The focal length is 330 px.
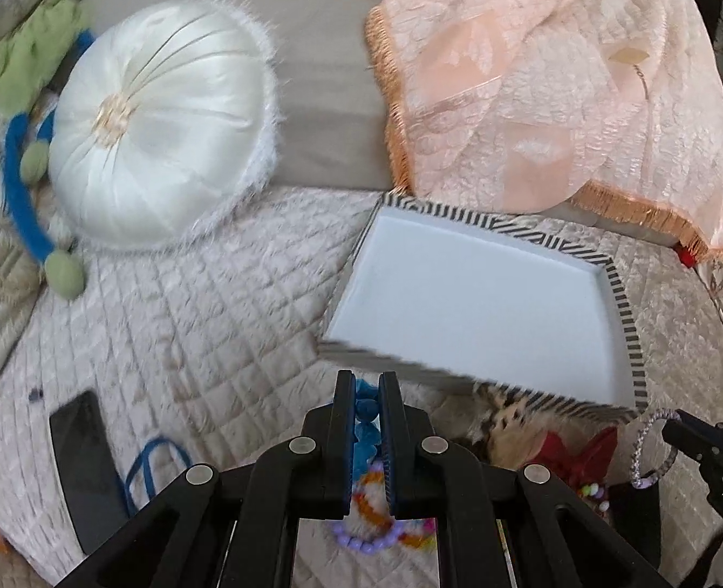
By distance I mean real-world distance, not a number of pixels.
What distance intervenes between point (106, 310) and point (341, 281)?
29.8cm

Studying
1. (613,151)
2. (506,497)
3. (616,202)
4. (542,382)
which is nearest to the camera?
(506,497)

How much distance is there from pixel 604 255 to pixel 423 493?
1.463 feet

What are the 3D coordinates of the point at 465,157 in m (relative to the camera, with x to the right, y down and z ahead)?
(0.150, -0.198, 0.438)

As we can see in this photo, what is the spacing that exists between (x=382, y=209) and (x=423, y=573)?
399mm

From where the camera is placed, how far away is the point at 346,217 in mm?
448

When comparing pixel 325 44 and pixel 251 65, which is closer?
pixel 251 65

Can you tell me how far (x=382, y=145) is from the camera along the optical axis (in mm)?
464

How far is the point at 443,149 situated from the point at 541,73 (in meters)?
0.199

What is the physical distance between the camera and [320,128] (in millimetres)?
462

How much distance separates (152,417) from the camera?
24.3cm

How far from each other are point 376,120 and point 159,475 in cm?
50.3

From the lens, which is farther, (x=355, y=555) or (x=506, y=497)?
(x=355, y=555)

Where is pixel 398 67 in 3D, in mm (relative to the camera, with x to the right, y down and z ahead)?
(50, -307, 374)

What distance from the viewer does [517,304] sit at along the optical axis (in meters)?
0.343

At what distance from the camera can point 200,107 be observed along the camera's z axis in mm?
311

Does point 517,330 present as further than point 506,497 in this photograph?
Yes

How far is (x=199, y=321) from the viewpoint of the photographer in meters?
0.321

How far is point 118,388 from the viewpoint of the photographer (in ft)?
0.854

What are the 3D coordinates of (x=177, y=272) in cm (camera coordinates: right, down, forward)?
(-22.6, -2.7, 36.5)

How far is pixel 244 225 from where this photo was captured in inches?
16.76

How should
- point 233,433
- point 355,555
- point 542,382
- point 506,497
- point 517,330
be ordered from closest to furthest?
point 506,497, point 355,555, point 233,433, point 542,382, point 517,330

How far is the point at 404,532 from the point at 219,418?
17.6 centimetres
